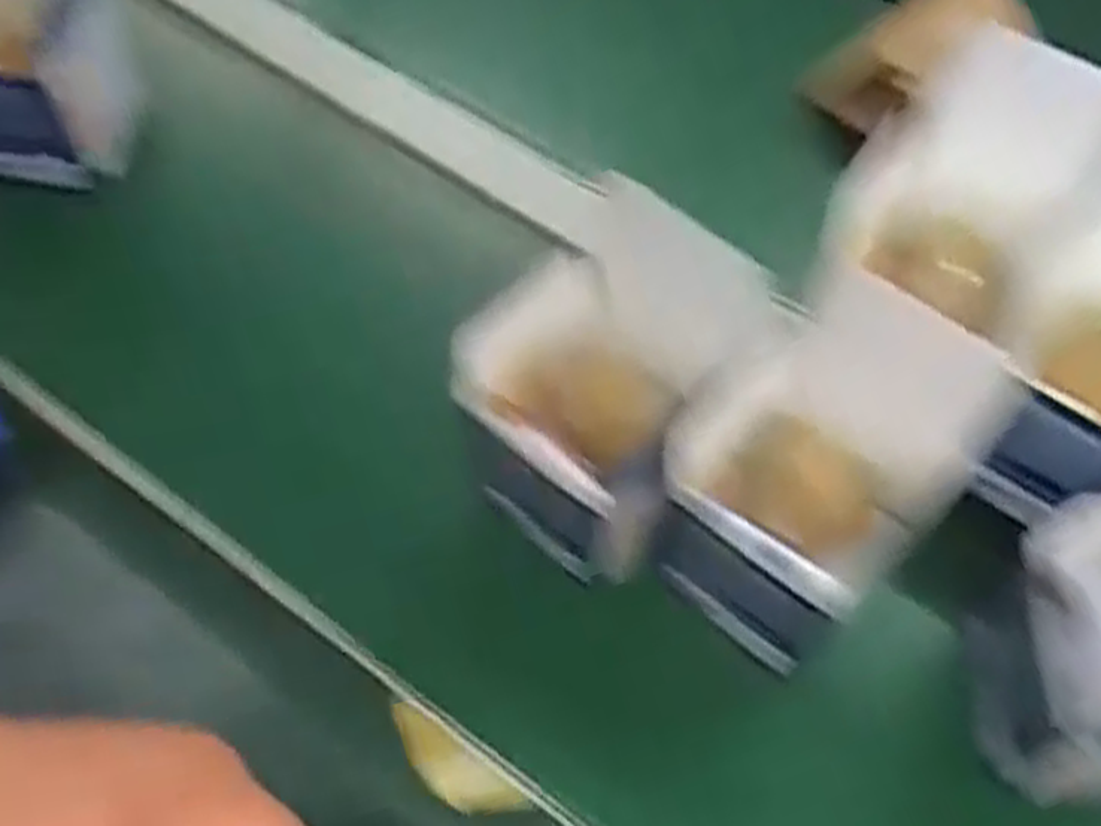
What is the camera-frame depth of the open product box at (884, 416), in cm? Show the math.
Opposite edges: (946, 317), (686, 598)
Real span across the line of sight ≈ 16.8 cm
Span in pixels = √((946 - 686)² + (598 - 317)²) = 383 px
Focal length ≈ 1150 px
Distance = focal length · real span / span in pixels = 1150 · 16.8 / 383 = 50.4 cm
